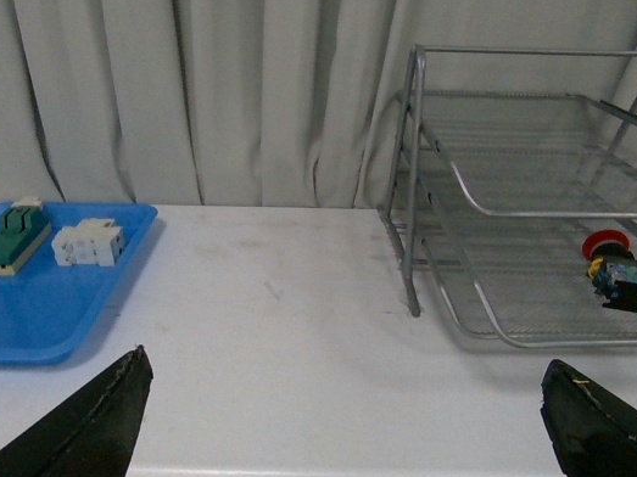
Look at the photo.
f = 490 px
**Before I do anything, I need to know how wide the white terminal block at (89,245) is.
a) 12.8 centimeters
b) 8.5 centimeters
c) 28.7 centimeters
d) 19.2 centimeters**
b

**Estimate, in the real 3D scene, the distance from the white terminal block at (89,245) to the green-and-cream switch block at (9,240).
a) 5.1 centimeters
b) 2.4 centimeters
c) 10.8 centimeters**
c

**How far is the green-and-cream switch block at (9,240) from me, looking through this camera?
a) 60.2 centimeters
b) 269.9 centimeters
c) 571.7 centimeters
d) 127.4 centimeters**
a

